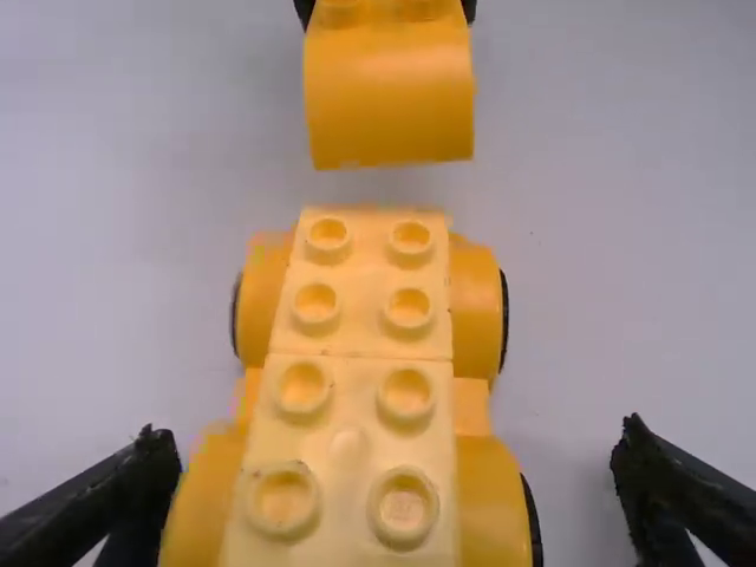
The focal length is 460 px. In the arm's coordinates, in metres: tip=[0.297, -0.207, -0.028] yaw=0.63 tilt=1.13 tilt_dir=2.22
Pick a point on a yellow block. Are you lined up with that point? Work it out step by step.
Yellow block: at (390, 82)
Spot straight below the gripper: (390, 455)
Error right in the image: about 0.003 m
Error up in the image: about 0.057 m
Image right, in the arm's axes = (cos(yaw), sin(yaw)) = (cos(0.63), sin(0.63)) = (0.808, 0.589)
Image up, in the arm's axes = (-sin(yaw), cos(yaw)) = (-0.589, 0.808)
Move = error right * image right + error up * image up = 0.003 * (0.808, 0.589) + 0.057 * (-0.589, 0.808) = (-0.031, 0.048) m
Target = tip + move = (0.297, -0.207) + (-0.031, 0.048) = (0.266, -0.159) m
Distance to move = sqrt((-0.031)^2 + 0.048^2) = 0.057 m
Lined up (within 0.02 m)? 0.057 >= 0.02, so no
